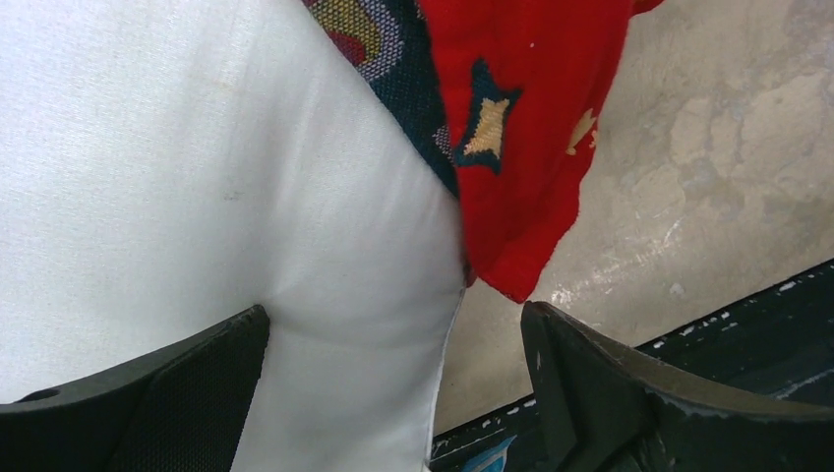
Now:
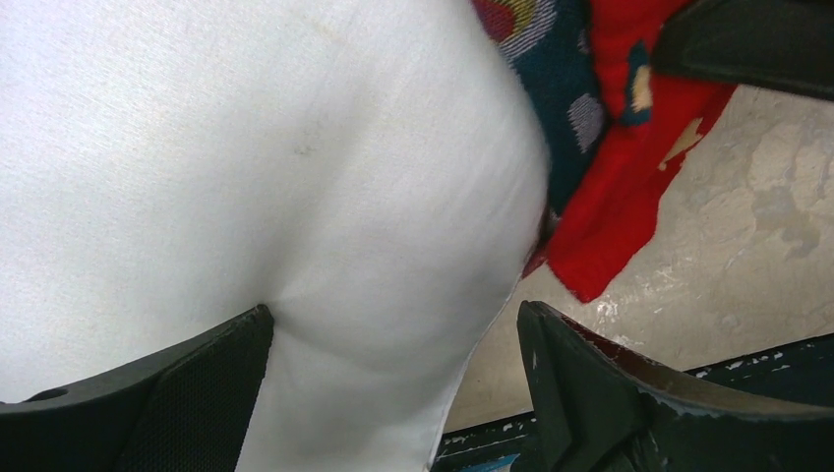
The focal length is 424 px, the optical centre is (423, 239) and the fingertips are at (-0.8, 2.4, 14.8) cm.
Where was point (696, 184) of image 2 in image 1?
[624, 167]
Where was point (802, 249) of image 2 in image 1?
[730, 212]
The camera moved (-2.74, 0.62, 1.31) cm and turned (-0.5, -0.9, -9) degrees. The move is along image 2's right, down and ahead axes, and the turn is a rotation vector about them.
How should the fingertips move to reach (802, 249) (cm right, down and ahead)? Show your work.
In image 1: (730, 212)
Lens distortion: small
With the camera's turn undone = (730, 212) rotated by (0.5, 0.9, 9) degrees = (741, 257)
Disparity in x = 741 − 802 = -61 px
Pixels from centre = 741 − 423 = 318 px
Depth = (focal length × move right − pixels from centre × move ahead) / disparity = (424 × (-2.74) − 318 × 1.31) / (-61) = (-1161.76 − 416.58) / (-61) = -1578.34 / (-61) = 25.9 cm
Right of the camera ≈ 23.5 cm
Down from the camera ≈ 0.6 cm
From the fingertips = (right, down, depth) − fingertips = (23.5, 0.6, 25.9) − (-0.8, 2.4, 14.8) = (24.3, -1.8, 11.1) cm
Between the fingers? no
